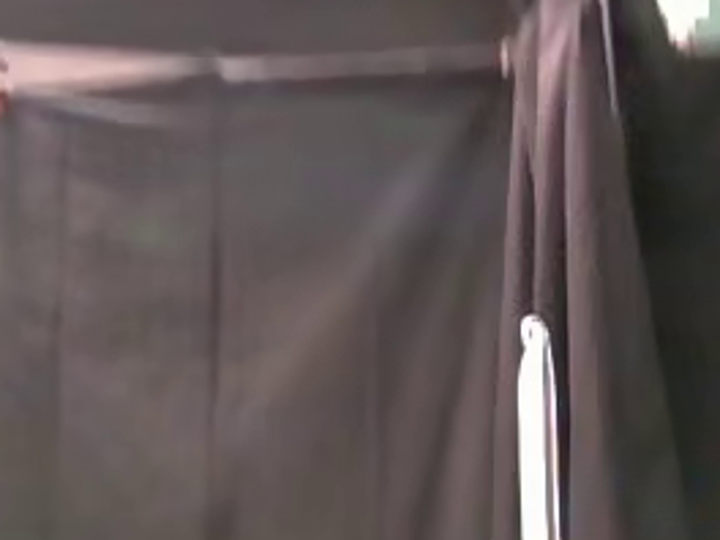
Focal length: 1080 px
the spot at pixel (200, 274) depth:
134 cm
farther of the spot at pixel (595, 437) and the spot at pixel (143, 465):
The spot at pixel (143, 465)
3D dist the spot at pixel (699, 435) to the spot at pixel (143, 465):
64 cm
